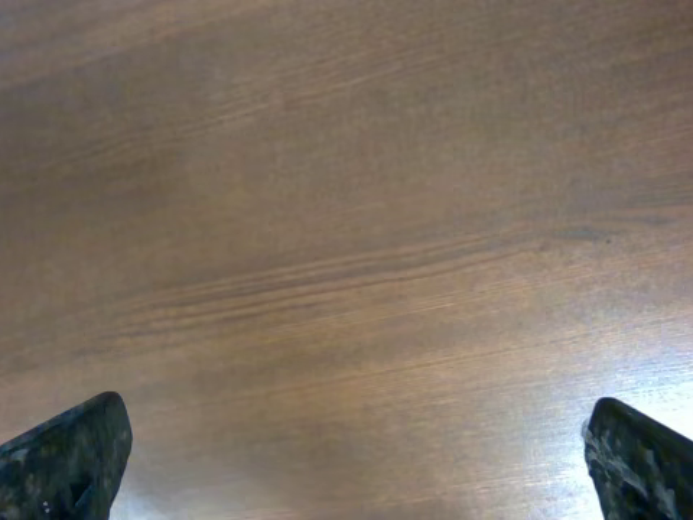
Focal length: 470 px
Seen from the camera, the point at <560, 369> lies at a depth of 36.9 cm.
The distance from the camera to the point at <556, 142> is 37.8 cm.
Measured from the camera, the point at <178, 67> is 43.8 cm away.
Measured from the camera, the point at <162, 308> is 42.8 cm away.
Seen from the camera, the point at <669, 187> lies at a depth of 36.2 cm.
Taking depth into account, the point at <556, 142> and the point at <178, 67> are 34.5 cm apart.
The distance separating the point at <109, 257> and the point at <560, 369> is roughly 40.8 cm.
